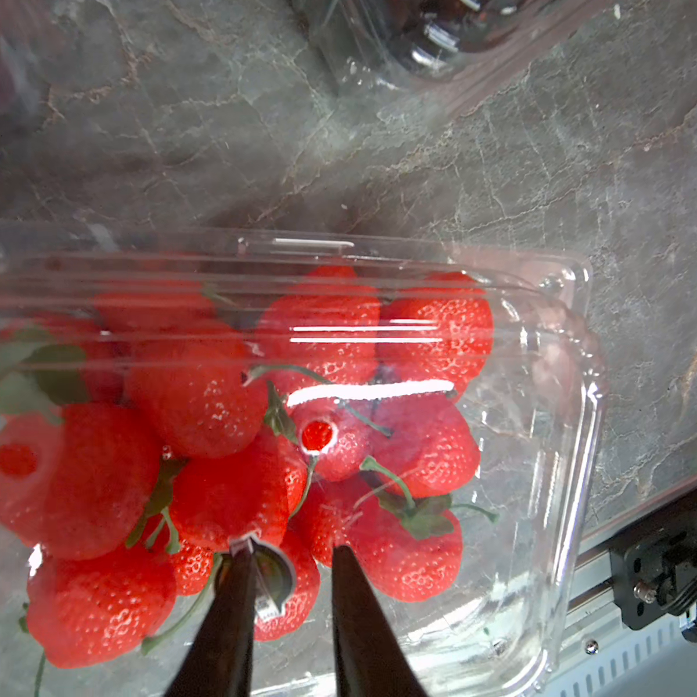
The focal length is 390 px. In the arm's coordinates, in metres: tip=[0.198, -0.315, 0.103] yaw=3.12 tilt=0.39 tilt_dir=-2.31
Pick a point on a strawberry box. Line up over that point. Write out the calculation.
Strawberry box: at (126, 400)
Spot straight below the gripper: (273, 506)
Error right in the image ≈ -0.041 m
Error up in the image ≈ 0.032 m
Image right, in the arm's axes = (cos(yaw), sin(yaw)) = (cos(3.12), sin(3.12)) = (-1.000, 0.022)
Image up, in the arm's axes = (-sin(yaw), cos(yaw)) = (-0.022, -1.000)
Move = error right × image right + error up × image up = -0.041 × (-1.000, 0.022) + 0.032 × (-0.022, -1.000) = (0.040, -0.033) m
Target = tip + move = (0.198, -0.315) + (0.040, -0.033) = (0.238, -0.348) m
Distance to move = √(0.040² + (-0.033)²) = 0.052 m
Lined up to begin with (within 0.02 m)? 0.052 ≥ 0.02, so no
